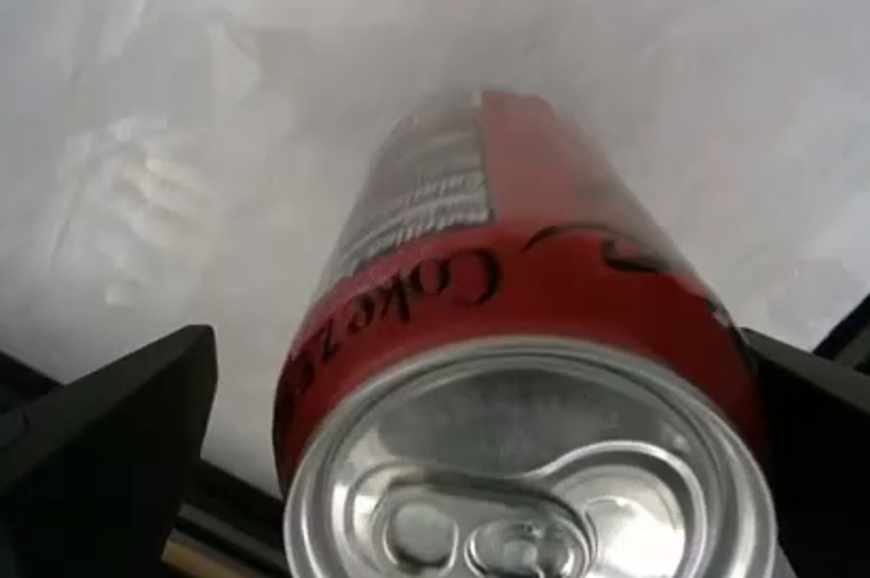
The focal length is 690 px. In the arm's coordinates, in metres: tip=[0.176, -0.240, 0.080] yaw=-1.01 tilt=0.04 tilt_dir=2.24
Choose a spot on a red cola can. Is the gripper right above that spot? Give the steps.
Red cola can: pixel (518, 384)
Where the gripper would land: (438, 360)
Gap right in the image ≈ 0.007 m
Gap up in the image ≈ 0.018 m, after correcting for the viewing angle (in raw pixels, the point is below the landing spot)
Image right, in the arm's axes = (cos(yaw), sin(yaw)) = (cos(-1.01), sin(-1.01)) = (0.532, -0.847)
Image up, in the arm's axes = (-sin(yaw), cos(yaw)) = (0.847, 0.532)
Move = gap right · image right + gap up · image up = 0.007 · (0.532, -0.847) + 0.018 · (0.847, 0.532) = (0.019, 0.004) m
Goal = tip + move = (0.176, -0.240) + (0.019, 0.004) = (0.195, -0.236) m
Distance to move = √(0.019² + 0.004²) = 0.019 m
Lined up (within 0.02 m)? 0.019 < 0.02, so yes
